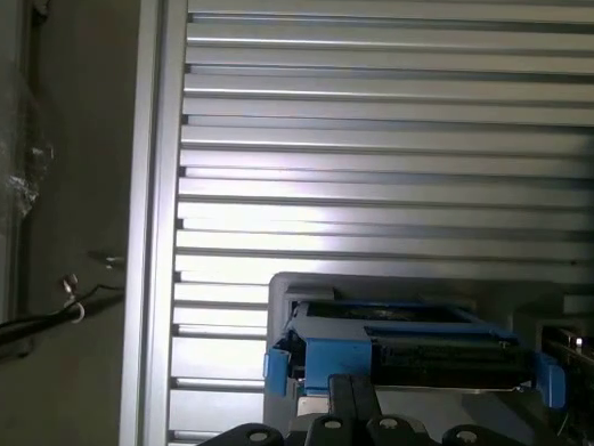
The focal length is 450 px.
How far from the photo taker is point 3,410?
120.6cm

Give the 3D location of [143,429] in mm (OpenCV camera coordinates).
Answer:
(-116, 156, 344)

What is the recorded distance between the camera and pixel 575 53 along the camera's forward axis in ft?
1.072

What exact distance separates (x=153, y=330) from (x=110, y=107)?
39.61 inches

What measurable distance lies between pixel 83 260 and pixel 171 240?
0.956 metres

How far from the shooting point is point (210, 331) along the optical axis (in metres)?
0.341

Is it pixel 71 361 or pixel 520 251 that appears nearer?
pixel 520 251

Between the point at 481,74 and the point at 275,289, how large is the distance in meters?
0.223

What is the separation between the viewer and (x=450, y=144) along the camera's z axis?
331mm

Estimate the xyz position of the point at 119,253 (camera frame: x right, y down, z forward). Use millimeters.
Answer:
(-457, 79, 1172)

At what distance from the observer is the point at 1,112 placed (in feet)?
3.587

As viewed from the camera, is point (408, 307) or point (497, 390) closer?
point (497, 390)

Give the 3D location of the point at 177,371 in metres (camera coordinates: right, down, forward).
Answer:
(-0.090, 0.111, 0.341)

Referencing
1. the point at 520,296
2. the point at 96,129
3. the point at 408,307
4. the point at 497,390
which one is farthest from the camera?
the point at 96,129

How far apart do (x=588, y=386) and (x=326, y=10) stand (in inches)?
12.34

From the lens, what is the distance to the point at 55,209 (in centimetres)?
119.1

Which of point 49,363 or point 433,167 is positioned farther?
point 49,363

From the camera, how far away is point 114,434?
117.7cm

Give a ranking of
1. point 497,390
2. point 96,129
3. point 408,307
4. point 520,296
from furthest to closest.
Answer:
1. point 96,129
2. point 520,296
3. point 408,307
4. point 497,390

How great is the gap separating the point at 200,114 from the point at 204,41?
5.8cm

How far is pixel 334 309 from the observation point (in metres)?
0.276

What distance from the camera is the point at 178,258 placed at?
1.130 feet

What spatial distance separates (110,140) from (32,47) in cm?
35.0
